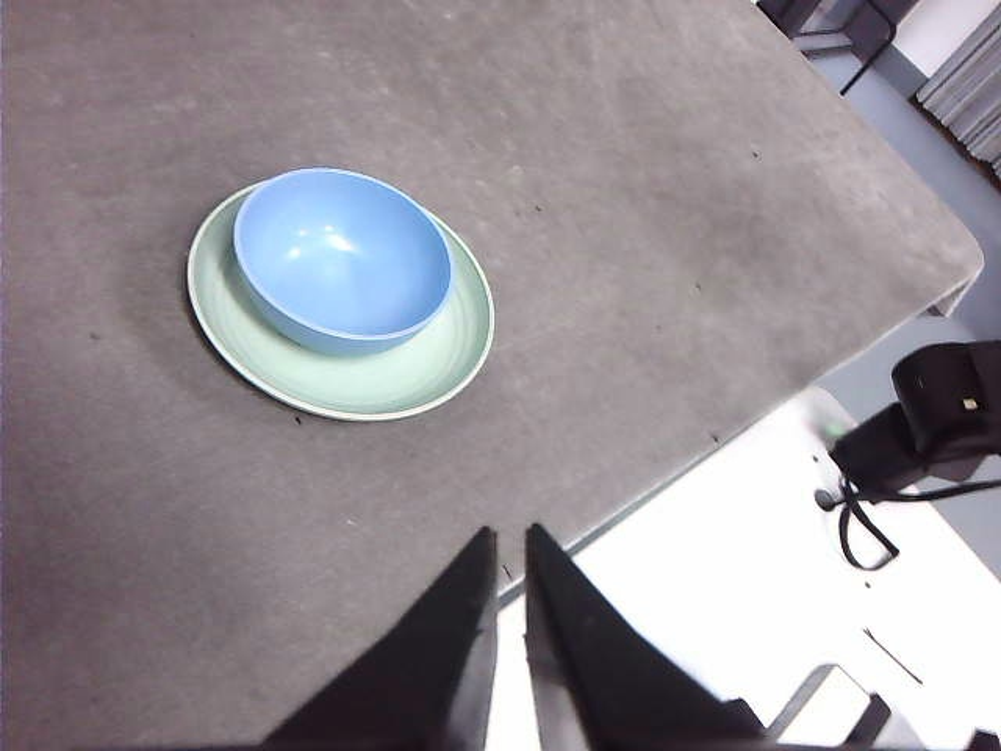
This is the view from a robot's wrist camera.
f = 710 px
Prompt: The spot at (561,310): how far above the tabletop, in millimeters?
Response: 0 millimeters

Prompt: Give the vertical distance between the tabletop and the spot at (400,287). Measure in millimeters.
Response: 17 millimeters

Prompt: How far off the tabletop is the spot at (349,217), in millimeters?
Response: 26 millimeters

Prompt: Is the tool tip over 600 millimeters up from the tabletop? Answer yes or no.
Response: no

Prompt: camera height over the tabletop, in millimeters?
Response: 399 millimeters

